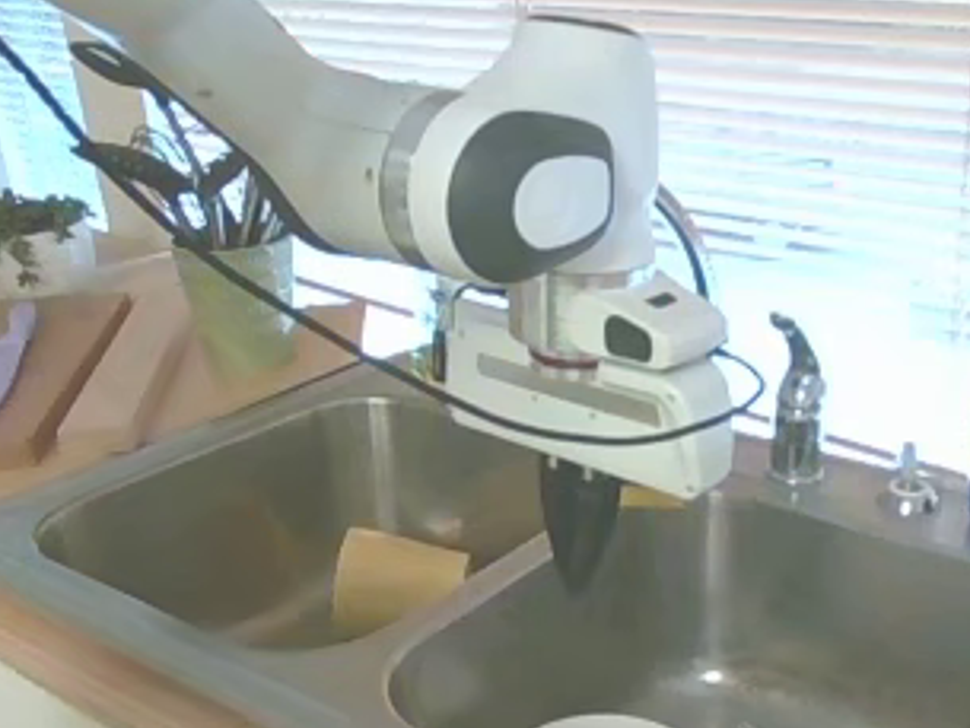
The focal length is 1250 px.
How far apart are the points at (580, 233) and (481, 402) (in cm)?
18.9
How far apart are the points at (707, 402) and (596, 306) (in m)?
0.081
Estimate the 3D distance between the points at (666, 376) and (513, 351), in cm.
12.0
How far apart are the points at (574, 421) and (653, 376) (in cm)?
7.9
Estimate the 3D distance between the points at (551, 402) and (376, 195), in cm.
18.3
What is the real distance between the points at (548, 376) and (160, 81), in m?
0.269
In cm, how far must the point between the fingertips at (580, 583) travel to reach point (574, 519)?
5.2
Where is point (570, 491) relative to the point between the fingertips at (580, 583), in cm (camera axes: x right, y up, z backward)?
-0.4, 6.1, 3.3
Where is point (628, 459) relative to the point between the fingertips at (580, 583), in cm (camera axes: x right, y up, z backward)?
3.3, 8.0, 8.4
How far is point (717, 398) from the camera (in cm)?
70.4
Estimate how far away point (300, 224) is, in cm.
66.7
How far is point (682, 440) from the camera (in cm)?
69.4
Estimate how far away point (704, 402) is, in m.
0.695
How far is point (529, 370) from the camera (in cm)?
75.9
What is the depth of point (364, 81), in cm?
65.1
